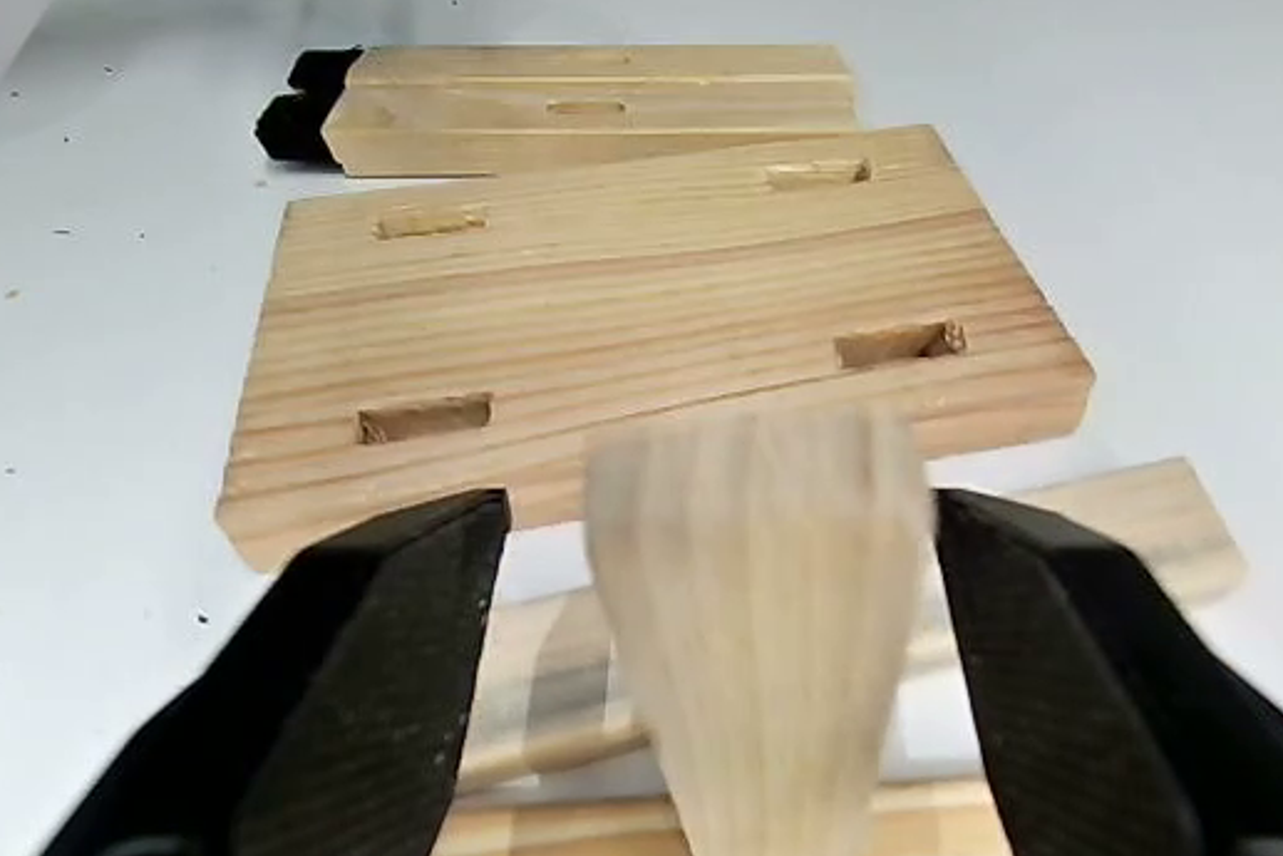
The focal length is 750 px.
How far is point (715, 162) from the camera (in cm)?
27.1
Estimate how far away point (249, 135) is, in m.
0.317
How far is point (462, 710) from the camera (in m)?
0.091
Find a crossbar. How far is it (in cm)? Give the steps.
Location: (760, 621)
Endpoints: (619, 665), (904, 659)
Size in pixels = √((904 - 619)² + (665 - 659)²) = 285 px
True size ≈ 3.4 cm
Depth = focal length · true size / size in pixels = 750 · 3.4 / 285 = 8.9 cm
